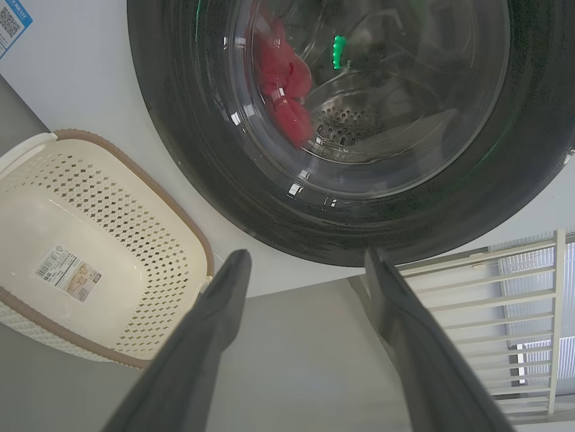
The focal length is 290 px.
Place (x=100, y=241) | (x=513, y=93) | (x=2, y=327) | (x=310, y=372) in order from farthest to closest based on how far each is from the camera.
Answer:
(x=310, y=372), (x=100, y=241), (x=2, y=327), (x=513, y=93)

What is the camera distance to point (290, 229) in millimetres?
386

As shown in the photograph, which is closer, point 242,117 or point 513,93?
point 513,93

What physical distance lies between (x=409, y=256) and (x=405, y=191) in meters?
0.089

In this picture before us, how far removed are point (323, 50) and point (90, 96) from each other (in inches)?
12.21

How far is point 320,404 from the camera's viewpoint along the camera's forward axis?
0.899m

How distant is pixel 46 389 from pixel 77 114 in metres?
0.354

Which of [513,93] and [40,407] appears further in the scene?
[40,407]

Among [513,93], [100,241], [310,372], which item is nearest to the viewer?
[513,93]

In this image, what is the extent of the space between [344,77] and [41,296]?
48.8 centimetres

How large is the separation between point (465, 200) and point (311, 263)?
0.249 meters

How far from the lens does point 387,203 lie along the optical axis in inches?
14.25

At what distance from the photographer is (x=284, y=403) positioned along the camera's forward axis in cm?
76.1

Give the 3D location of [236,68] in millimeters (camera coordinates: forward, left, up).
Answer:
(342, 60, 174)

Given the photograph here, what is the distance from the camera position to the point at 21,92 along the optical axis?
1.313ft

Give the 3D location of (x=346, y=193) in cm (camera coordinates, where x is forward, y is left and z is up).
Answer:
(38.9, -8.0, 3.0)

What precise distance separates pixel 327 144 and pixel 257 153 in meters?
0.112

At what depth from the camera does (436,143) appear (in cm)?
34.8

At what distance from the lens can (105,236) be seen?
1.551 feet

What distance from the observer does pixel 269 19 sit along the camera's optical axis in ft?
1.179

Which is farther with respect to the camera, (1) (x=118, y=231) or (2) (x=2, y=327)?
(1) (x=118, y=231)

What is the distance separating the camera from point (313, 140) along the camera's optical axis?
427mm

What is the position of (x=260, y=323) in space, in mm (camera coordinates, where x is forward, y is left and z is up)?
(772, 70, -283)
